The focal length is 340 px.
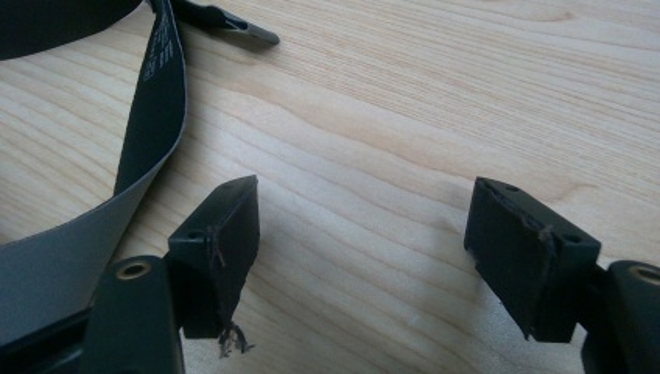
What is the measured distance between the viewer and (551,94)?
0.460 ft

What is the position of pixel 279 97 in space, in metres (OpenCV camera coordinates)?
(-0.021, -0.037, 0.140)

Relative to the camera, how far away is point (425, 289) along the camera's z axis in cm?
10.3

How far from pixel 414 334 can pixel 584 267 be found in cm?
5.0

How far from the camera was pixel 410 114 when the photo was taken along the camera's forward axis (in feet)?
0.445

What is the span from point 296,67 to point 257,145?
4.3 cm

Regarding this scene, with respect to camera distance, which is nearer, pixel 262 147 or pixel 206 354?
pixel 206 354

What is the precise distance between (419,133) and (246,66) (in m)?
0.080

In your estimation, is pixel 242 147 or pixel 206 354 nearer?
pixel 206 354

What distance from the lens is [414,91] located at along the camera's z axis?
14.1cm

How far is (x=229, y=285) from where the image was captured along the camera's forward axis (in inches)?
2.83

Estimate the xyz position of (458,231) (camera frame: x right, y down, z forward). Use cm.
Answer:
(4.3, 1.5, 11.2)

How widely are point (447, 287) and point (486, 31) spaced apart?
12.4 cm

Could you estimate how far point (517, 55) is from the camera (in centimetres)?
15.1

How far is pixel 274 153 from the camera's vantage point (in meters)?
0.127

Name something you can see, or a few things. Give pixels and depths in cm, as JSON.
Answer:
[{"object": "black strap", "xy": [151, 109], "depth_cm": 12.6}]

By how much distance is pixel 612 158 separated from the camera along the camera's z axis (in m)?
0.125
